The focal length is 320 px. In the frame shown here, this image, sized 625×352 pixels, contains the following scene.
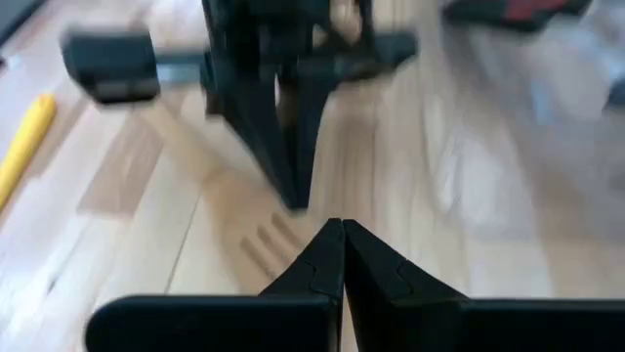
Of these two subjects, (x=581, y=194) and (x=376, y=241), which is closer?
(x=376, y=241)

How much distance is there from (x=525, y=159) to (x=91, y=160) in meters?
0.324

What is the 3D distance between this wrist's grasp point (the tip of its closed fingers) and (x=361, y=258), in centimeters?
3.4

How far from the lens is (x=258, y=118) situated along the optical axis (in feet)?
0.522

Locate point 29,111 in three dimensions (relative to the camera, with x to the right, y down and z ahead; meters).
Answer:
(-0.242, -0.056, 0.270)

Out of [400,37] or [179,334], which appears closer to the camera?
[179,334]

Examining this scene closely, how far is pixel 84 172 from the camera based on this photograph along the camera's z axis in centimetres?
24.5

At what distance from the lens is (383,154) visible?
0.754 feet

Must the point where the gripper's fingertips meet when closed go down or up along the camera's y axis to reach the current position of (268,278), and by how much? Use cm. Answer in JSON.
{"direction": "down", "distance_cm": 4.2}

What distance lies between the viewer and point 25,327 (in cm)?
18.7

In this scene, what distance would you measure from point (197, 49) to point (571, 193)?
9.43 inches

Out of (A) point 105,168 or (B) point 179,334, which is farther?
(A) point 105,168

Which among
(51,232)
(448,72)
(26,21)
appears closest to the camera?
(51,232)

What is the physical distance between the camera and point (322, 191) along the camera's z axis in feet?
0.716

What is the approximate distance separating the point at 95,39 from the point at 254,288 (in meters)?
0.147

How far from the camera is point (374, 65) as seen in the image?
0.195 meters

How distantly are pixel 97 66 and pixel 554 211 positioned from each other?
25.7cm

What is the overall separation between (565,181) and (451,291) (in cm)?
20.2

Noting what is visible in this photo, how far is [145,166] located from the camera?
243mm

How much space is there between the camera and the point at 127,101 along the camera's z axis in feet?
0.552

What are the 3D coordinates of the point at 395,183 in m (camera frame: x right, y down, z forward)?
(0.056, 0.004, 0.216)

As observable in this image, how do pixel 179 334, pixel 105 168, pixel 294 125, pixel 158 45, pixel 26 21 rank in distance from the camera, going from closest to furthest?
pixel 179 334 < pixel 294 125 < pixel 105 168 < pixel 158 45 < pixel 26 21

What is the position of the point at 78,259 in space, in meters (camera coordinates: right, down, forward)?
(-0.154, 0.054, 0.206)

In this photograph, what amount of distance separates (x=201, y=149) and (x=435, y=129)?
179mm

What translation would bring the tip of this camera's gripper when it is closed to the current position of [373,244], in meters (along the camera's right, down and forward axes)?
(0.005, -0.001, -0.027)

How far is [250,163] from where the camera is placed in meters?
0.236

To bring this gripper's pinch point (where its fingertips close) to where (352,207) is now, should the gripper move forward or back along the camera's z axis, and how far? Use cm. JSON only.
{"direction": "forward", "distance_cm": 10.0}
